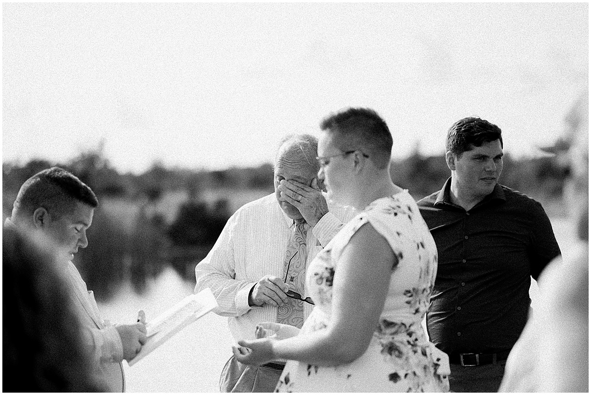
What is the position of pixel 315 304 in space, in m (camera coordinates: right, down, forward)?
(0.07, 0.35, 2.23)

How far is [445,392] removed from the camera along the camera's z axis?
91.0 inches

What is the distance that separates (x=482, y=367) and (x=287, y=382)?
5.34ft

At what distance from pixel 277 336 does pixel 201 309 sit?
44 cm

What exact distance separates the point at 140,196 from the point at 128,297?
5603mm

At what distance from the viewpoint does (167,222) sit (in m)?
23.9

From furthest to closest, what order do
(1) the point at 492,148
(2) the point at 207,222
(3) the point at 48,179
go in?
1. (2) the point at 207,222
2. (1) the point at 492,148
3. (3) the point at 48,179

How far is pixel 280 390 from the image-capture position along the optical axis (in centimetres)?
232

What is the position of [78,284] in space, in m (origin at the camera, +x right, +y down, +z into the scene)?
(-0.89, 0.36, 2.83)

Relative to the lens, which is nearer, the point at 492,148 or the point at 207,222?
the point at 492,148

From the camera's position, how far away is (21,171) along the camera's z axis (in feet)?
57.4

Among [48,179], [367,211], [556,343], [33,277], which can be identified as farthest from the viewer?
[48,179]

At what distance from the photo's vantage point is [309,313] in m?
3.27

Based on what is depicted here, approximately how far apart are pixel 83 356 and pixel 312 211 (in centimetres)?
157

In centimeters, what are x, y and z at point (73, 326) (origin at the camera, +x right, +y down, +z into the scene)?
(-59, 34, 182)

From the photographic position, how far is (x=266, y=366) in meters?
3.31

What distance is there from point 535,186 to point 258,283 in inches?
459

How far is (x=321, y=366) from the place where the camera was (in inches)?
86.3

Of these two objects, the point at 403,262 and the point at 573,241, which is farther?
the point at 403,262

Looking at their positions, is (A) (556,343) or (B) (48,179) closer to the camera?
(A) (556,343)

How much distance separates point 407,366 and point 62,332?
1051mm

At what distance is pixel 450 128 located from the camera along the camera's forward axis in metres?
4.01

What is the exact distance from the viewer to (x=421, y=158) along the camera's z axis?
53.0 ft
